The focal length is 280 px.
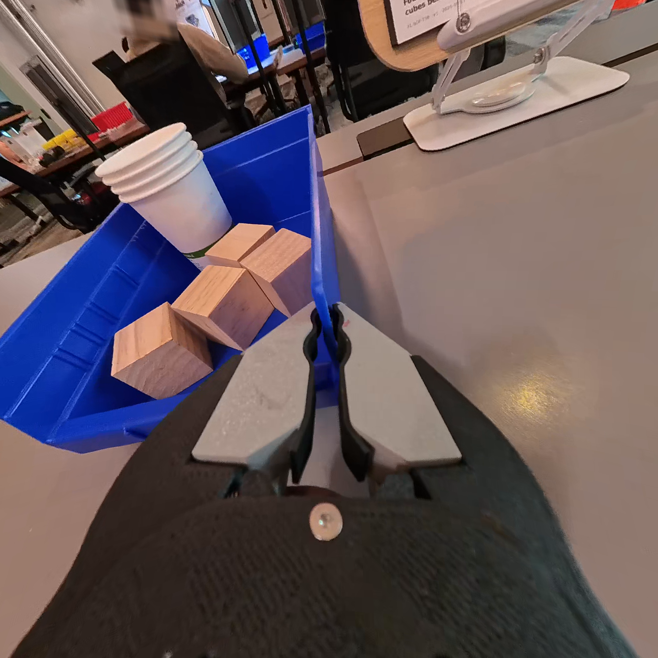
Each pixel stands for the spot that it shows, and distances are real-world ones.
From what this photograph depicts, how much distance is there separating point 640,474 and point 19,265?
41.95 inches

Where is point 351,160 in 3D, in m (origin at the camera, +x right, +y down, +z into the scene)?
(0.034, -0.255, 0.418)

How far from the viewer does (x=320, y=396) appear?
0.156 m

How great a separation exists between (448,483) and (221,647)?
0.047 m

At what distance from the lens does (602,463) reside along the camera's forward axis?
12.7cm

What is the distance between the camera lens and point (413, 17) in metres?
0.243

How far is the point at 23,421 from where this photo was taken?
0.172 m

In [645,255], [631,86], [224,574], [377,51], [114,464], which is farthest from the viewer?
[631,86]

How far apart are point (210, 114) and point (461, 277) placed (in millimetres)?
1981

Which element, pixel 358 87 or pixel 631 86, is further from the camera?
pixel 358 87

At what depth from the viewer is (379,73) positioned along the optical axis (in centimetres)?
149.5

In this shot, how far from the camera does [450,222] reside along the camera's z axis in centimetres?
26.2

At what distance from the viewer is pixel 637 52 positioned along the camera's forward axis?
33.8 cm

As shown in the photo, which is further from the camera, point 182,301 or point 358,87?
point 358,87

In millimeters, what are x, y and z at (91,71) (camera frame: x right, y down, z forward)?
(-4218, -4565, 4900)

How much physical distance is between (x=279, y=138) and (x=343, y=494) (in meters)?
0.333

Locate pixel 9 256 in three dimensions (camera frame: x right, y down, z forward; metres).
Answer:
(-4.604, -1.040, 3.981)

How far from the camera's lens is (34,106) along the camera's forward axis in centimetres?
460.8

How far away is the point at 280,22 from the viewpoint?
259.5 cm

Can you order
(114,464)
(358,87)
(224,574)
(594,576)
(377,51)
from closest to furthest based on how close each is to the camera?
(224,574), (594,576), (114,464), (377,51), (358,87)

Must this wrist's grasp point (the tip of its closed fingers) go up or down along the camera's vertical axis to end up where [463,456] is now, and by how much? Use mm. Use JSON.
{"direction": "down", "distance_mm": 44}

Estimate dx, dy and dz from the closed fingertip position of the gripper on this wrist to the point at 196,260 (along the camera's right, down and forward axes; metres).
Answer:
(-0.147, -0.061, 0.153)

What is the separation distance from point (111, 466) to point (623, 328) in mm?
363

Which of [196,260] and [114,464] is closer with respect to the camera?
[114,464]

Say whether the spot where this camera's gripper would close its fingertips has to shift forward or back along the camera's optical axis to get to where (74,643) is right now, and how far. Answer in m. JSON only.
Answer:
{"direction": "back", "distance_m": 0.115}

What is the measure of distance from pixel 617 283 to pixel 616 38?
474mm

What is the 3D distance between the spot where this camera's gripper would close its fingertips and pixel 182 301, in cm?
13.9
